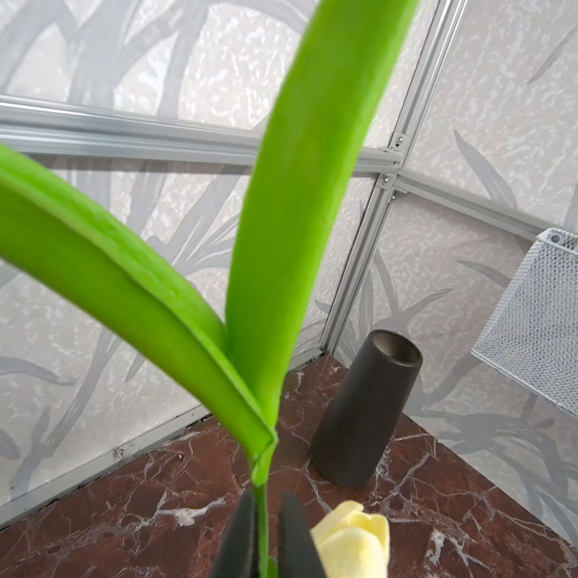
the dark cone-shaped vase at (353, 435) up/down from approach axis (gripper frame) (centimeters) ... down: 28
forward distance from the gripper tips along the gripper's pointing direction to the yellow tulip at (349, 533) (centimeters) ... 2
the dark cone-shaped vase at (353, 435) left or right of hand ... right
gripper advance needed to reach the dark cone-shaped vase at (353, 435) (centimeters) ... 31
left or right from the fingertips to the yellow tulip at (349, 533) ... right
